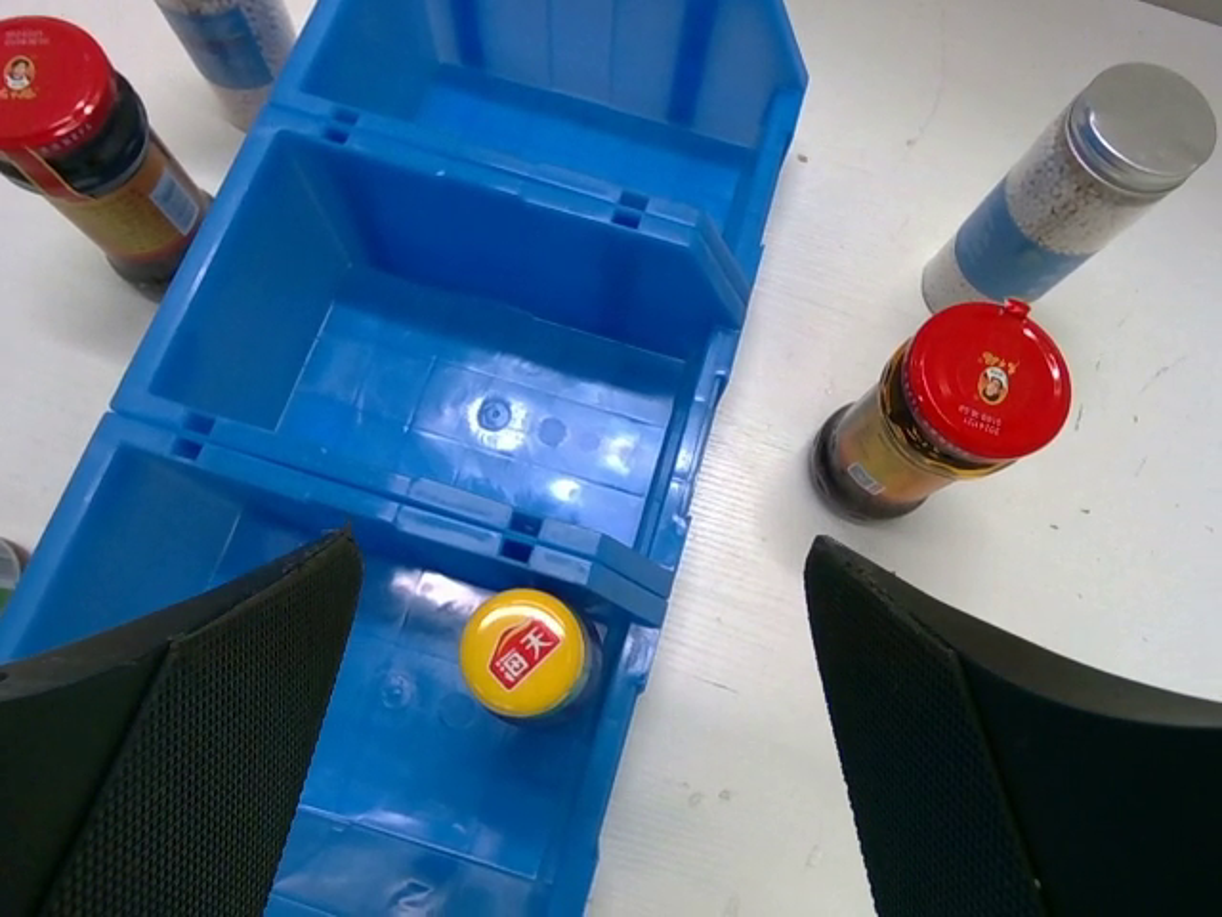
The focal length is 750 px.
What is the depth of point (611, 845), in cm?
36.2
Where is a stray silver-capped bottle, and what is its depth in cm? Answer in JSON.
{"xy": [1138, 128], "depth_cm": 30.9}
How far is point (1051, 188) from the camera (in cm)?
33.8
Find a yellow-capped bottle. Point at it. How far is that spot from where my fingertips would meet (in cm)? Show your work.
Where the fingertips would meet: pixel (579, 553), depth ≈ 14.9 cm
Yellow-capped bottle: pixel (527, 658), depth ≈ 19.6 cm
Forward = object depth - fingertip depth = 19.6 - 14.9 = 4.7 cm
Right of the fingertips ≈ -1.6 cm
Down from the fingertips ≈ 3.3 cm
Total distance = √(forward² + right² + down²) = √(4.7² + (-1.6)² + 3.3²) = 6.0 cm
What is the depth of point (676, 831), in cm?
36.6
